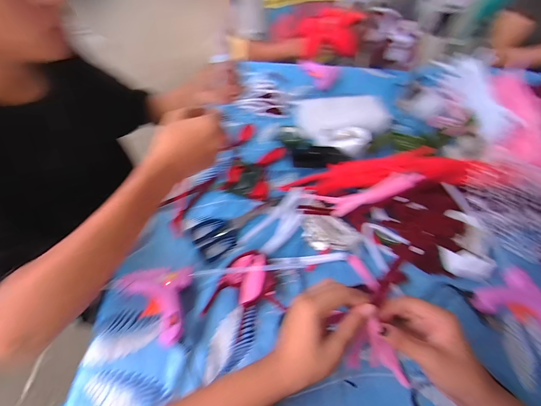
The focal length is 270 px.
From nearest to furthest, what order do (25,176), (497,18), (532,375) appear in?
(532,375)
(25,176)
(497,18)

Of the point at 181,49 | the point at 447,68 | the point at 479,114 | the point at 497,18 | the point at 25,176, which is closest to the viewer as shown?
the point at 25,176

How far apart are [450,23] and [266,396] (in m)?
1.985

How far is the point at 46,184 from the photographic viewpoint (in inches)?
20.49

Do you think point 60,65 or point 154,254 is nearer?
point 154,254

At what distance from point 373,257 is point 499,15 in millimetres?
1220

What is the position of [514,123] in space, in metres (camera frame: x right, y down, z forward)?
(0.447, -0.145, 0.492)

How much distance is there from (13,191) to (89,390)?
0.376 metres

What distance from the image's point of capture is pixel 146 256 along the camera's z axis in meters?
0.434

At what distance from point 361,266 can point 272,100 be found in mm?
449

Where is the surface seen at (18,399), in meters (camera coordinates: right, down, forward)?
(-0.814, 0.637, 0.870)

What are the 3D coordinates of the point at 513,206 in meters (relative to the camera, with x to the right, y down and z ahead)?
(0.377, 0.006, 0.416)

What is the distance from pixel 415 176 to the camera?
1.503 ft

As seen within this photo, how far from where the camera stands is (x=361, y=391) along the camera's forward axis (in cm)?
33.6

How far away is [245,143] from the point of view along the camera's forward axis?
603 millimetres

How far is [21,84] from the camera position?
0.391 metres

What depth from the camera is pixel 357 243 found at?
1.441ft

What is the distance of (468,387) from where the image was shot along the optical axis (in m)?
0.262

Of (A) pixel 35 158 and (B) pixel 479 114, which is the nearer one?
(A) pixel 35 158

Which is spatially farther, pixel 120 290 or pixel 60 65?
pixel 60 65

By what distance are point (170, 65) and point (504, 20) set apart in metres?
1.238

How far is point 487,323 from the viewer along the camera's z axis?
37.2 centimetres

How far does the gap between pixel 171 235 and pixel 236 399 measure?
0.269 m
